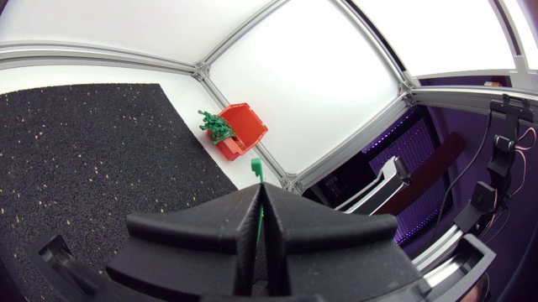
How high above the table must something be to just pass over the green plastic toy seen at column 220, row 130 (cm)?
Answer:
9.2cm
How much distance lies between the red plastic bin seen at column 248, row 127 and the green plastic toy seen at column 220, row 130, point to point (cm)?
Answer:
28.5cm
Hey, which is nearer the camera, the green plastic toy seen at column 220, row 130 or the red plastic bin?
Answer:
The green plastic toy
